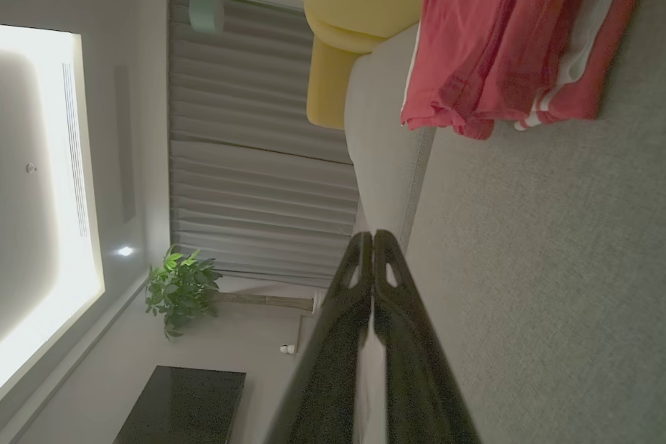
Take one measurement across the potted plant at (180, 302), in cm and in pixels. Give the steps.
Actual size ≈ 75.6 cm
Edges: (176, 336), (187, 256)
Size in pixels = √((187 - 176)² + (336 - 256)²) = 81 px
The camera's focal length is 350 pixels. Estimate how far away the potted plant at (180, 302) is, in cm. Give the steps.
Depth = focal length · actual size / size in pixels = 350 · 75.6 / 81 = 326.7 cm
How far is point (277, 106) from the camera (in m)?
3.669
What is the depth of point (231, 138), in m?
3.724
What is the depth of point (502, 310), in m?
0.217
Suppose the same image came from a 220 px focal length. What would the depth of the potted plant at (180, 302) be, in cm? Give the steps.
Depth = focal length · actual size / size in pixels = 220 · 75.6 / 81 = 205.3 cm
